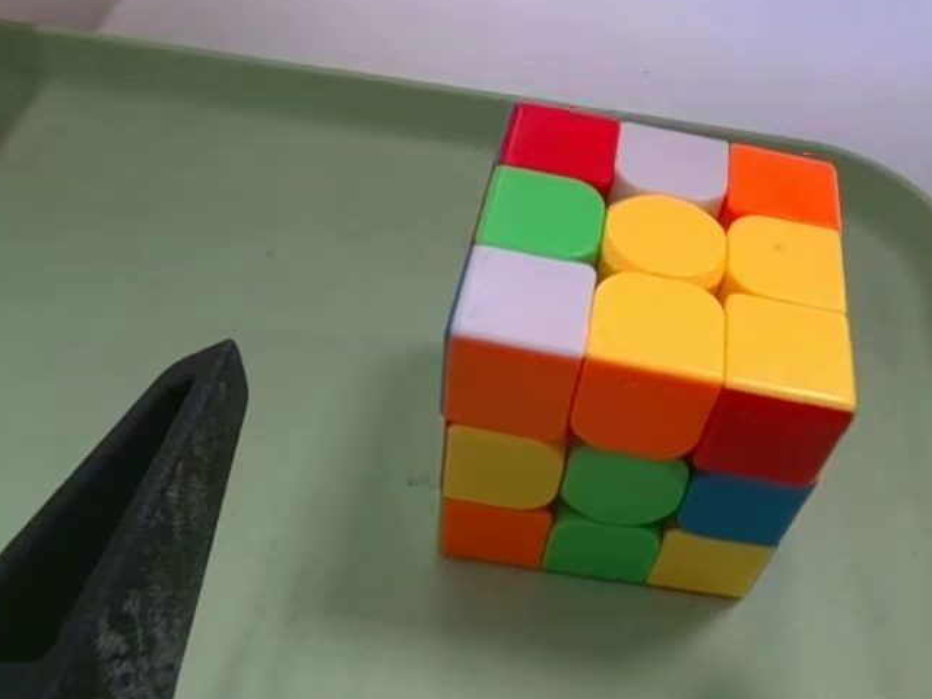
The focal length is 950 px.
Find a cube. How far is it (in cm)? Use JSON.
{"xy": [643, 350], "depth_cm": 12.6}
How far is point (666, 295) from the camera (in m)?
0.13
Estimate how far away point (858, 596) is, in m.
0.17
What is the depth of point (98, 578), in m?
0.08
